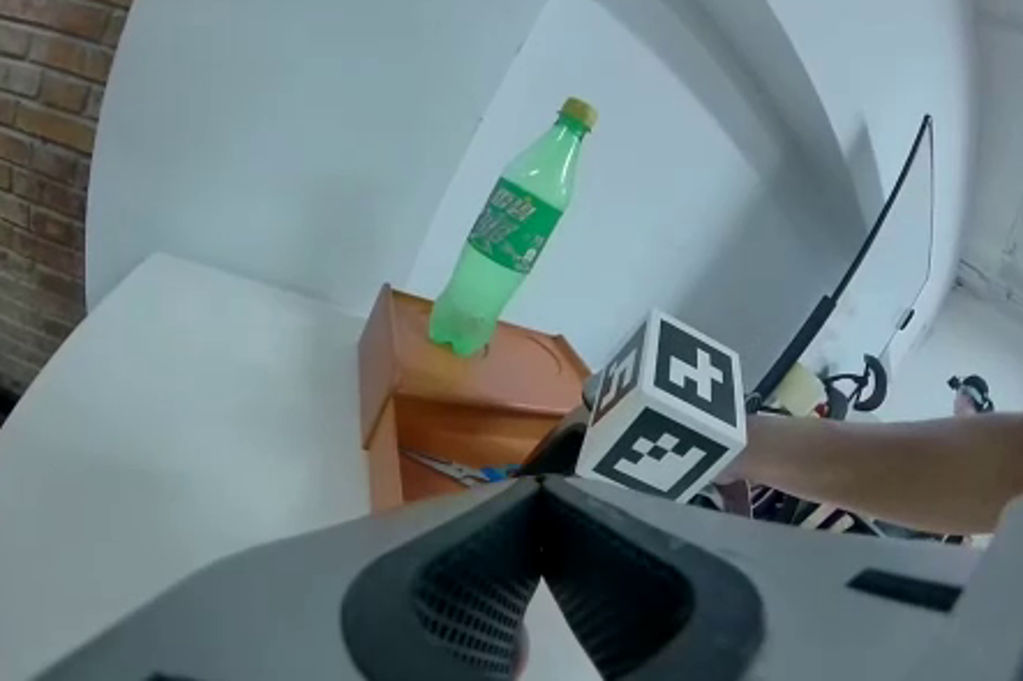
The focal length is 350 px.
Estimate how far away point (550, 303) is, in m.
0.759
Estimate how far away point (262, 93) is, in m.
0.257
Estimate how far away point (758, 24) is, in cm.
45.4
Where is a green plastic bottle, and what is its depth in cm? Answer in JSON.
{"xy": [529, 199], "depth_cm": 25.8}
